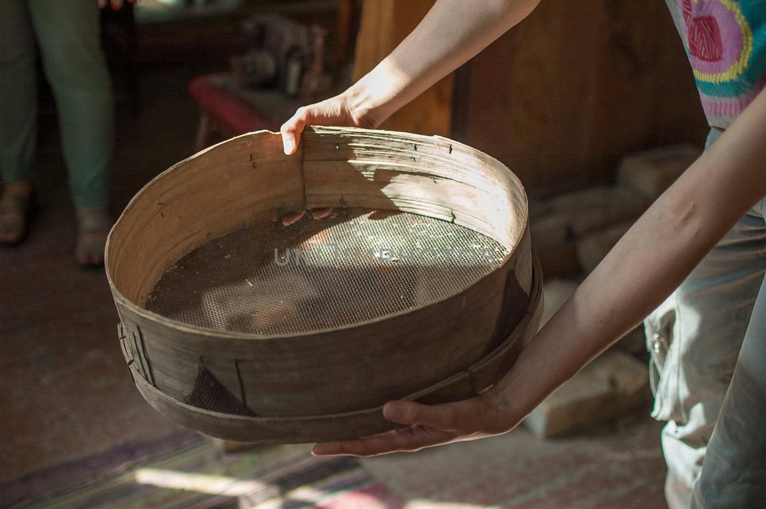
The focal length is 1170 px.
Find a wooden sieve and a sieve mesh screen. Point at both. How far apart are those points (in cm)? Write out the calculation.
Wooden sieve: at (323, 283), depth ≈ 113.0 cm
Sieve mesh screen: at (323, 272), depth ≈ 114.3 cm
Gap across the image ≈ 1.0 cm
Depth gap = 114.3 − 113.0 = 1.3 cm
Total distance = √(gap across the image² + depth gap²) = √(1.0² + 1.3²) = 1.6 cm
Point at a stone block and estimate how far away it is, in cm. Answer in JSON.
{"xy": [593, 396], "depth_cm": 177.7}
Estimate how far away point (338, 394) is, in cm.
98.6
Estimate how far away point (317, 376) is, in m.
0.975
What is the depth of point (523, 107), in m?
2.015
